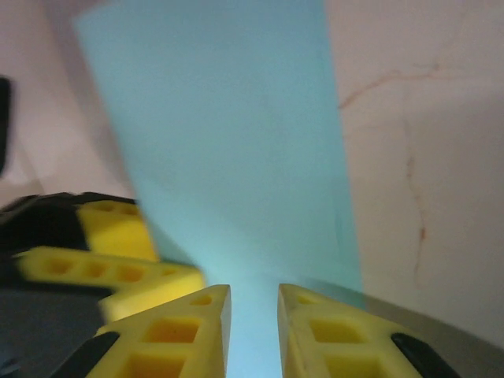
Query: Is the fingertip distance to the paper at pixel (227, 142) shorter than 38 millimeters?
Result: Nope.
